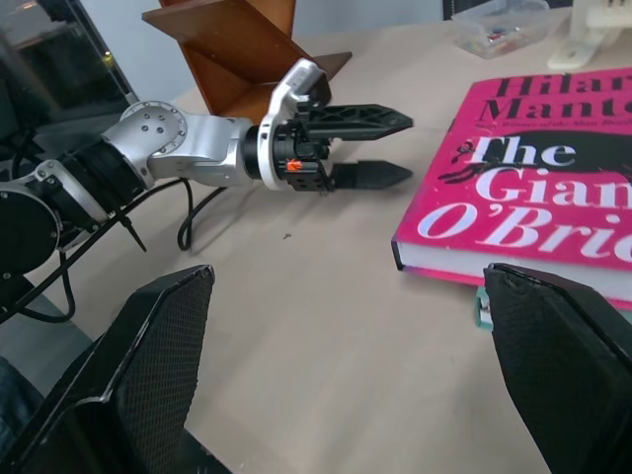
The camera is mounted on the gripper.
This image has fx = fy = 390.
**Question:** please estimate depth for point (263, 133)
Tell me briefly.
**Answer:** Close to 32.8 cm.

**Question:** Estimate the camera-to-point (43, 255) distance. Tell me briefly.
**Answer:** Around 29.5 cm.

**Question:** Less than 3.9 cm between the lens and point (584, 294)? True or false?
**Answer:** False.

